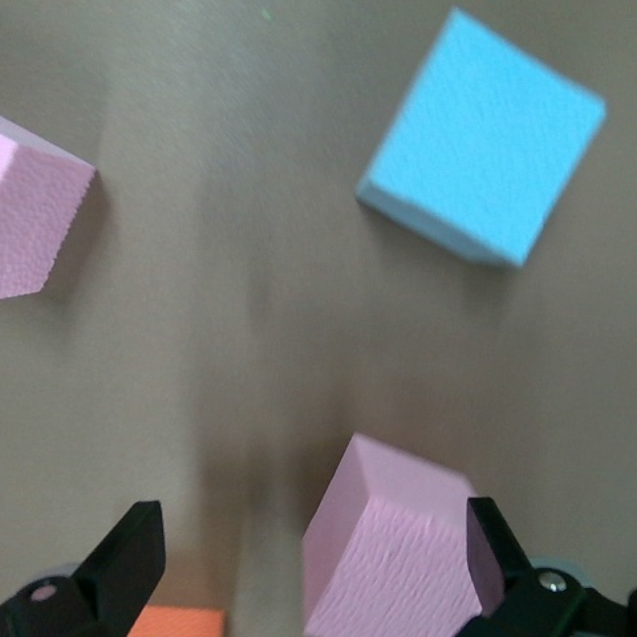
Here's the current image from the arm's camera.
If this photo were rotated 90 degrees clockwise, would the pink block @ [3, 191] end up above or below the light blue block @ [489, 136]?
above
Suppose the frame were flipped horizontally; would the pink block @ [3, 191] then be rightward of the light blue block @ [489, 136]?
yes
